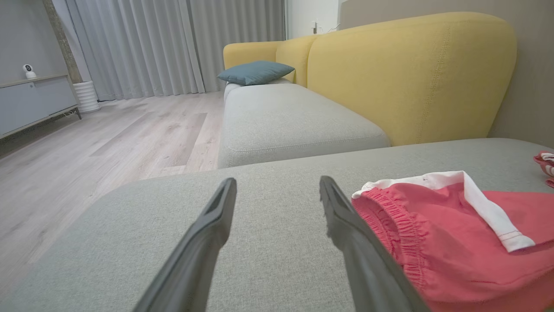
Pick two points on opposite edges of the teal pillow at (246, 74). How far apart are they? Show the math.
Actual size ~ 60.5 cm
Endpoints: (220, 79), (292, 67)
Size in the image = sqrt((292 - 220)**2 + (79 - 67)**2) = 73 px
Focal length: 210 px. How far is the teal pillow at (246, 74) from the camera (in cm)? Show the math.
Depth = focal length * actual size / size in the image = 210 * 60.5 / 73 = 174.0 cm
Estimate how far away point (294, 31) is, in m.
2.741
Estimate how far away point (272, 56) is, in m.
2.592
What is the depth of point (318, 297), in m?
0.201
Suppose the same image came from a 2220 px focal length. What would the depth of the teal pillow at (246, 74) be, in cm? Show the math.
Depth = focal length * actual size / size in the image = 2220 * 60.5 / 73 = 1839.9 cm
